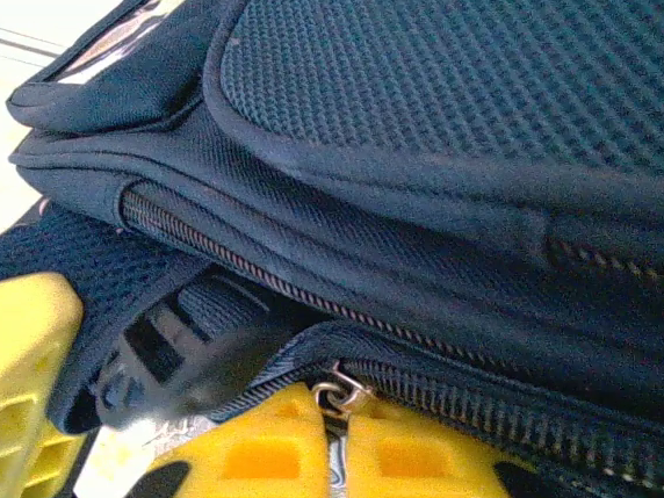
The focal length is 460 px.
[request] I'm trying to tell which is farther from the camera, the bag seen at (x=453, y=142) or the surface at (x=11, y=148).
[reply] The surface at (x=11, y=148)
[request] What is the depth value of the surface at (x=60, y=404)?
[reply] 104 mm
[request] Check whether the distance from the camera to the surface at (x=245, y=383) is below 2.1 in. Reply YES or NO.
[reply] NO
